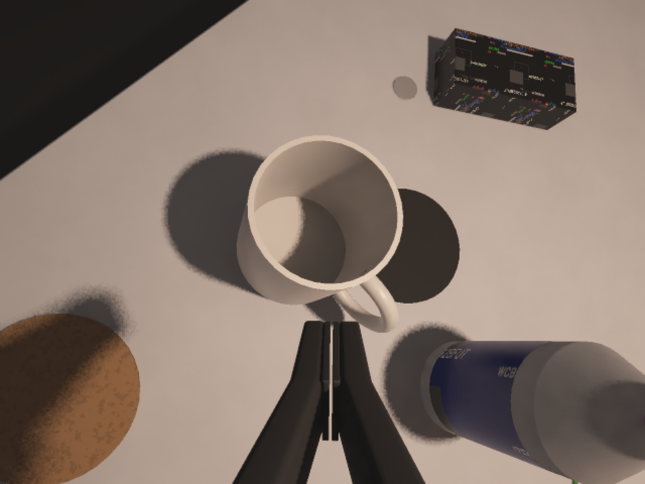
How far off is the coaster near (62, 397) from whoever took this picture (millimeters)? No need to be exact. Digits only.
274
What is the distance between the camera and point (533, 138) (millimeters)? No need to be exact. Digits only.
404
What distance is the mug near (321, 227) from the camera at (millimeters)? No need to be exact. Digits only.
336
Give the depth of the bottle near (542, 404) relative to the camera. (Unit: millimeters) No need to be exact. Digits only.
213
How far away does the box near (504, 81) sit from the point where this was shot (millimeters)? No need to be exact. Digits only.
364
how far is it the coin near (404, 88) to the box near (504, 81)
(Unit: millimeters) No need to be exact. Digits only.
79
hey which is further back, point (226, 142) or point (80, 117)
point (80, 117)
